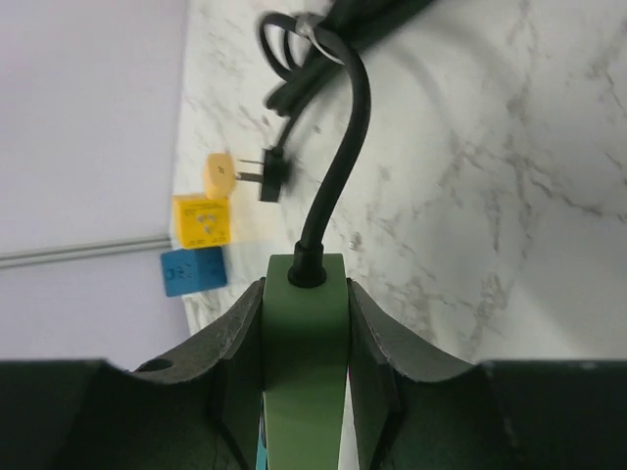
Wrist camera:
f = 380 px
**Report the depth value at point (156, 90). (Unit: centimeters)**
64.3 cm

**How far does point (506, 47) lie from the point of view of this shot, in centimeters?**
13.5 cm

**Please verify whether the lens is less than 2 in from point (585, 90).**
no

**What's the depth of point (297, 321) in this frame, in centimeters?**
11.8 cm

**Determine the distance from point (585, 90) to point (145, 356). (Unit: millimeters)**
956 mm

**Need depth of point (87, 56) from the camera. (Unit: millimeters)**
552 mm

